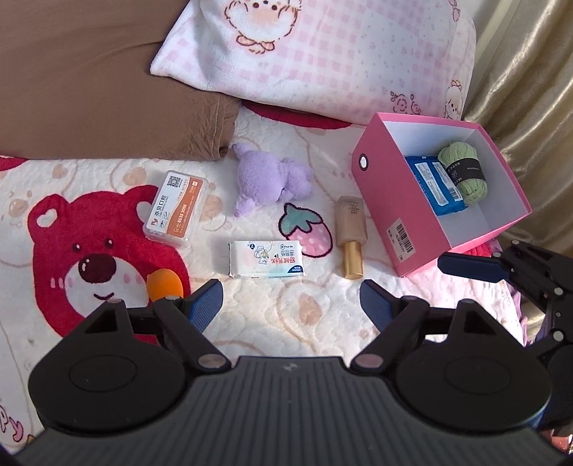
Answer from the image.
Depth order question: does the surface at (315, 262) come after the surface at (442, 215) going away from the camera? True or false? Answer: false
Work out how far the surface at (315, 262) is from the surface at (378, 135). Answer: approx. 18.2 centimetres
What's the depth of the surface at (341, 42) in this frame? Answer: approx. 33.6 centimetres
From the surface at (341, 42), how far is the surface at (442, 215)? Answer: approx. 32.7 centimetres
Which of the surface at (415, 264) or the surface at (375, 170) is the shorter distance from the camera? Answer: the surface at (415, 264)
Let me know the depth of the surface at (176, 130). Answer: approx. 31.6 centimetres
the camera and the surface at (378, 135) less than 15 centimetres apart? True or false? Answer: false
